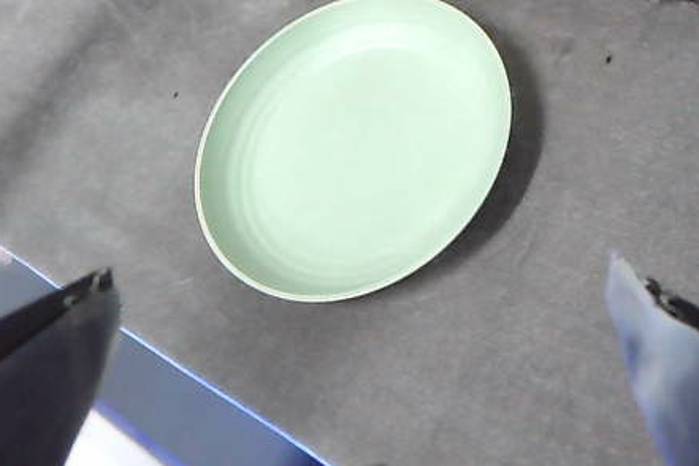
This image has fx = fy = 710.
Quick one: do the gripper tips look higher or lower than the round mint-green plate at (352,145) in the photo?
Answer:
lower
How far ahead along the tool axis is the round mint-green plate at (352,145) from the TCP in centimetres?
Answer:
28.3 centimeters
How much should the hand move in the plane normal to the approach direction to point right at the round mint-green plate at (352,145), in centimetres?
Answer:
left by 1.0 centimeters, down by 7.9 centimeters
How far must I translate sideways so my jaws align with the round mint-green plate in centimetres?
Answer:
left by 1.0 centimeters
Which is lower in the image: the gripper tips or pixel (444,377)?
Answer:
pixel (444,377)
